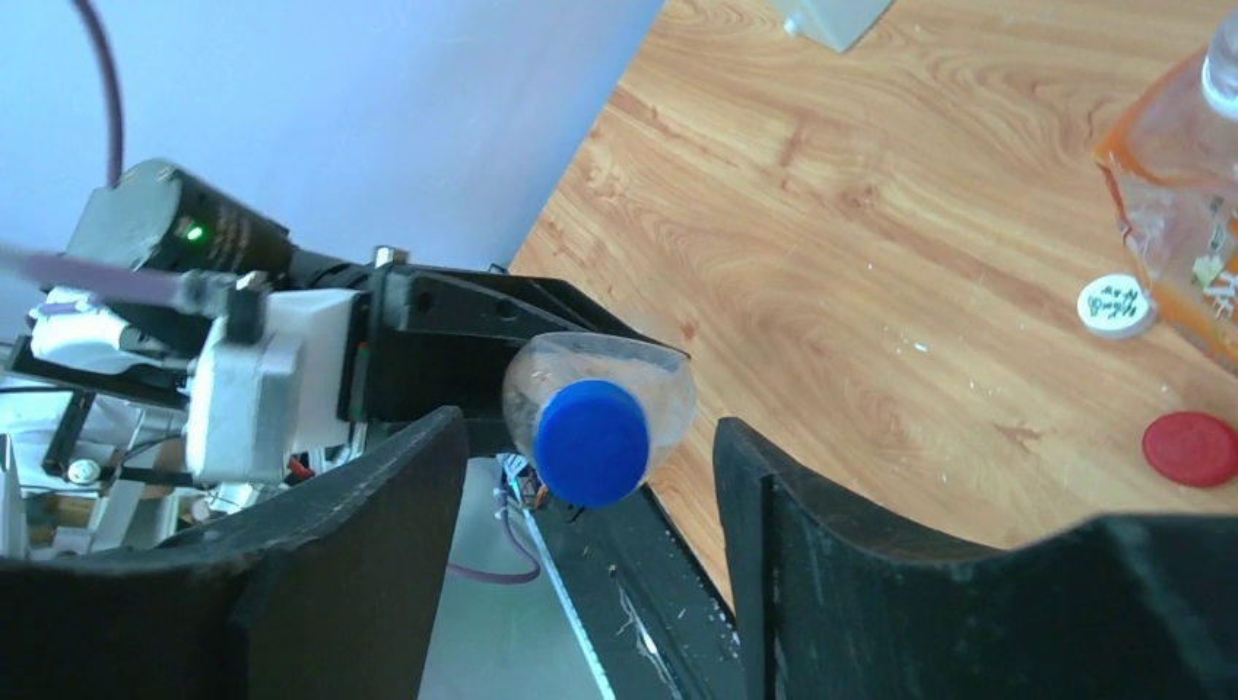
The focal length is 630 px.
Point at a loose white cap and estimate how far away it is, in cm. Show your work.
Location: (1116, 305)
Opposite edges: (1099, 277), (1129, 337)
Size in the image = sqrt((1129 - 1099)**2 + (337 - 277)**2) = 67 px
Physical size ~ 3.2 cm
Depth = focal length * physical size / size in the image = 630 * 3.2 / 67 = 30.1 cm
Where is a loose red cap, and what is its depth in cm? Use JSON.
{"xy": [1190, 446], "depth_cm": 26.5}
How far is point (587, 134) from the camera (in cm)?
79.4
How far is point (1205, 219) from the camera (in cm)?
22.4
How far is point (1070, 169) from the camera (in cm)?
34.2
